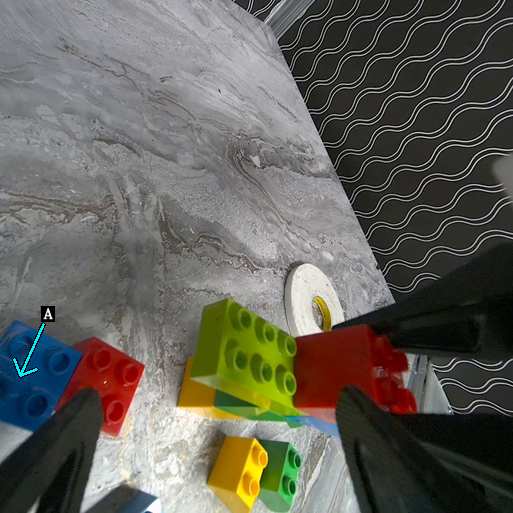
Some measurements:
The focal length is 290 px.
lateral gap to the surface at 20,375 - Left by 3 inches.
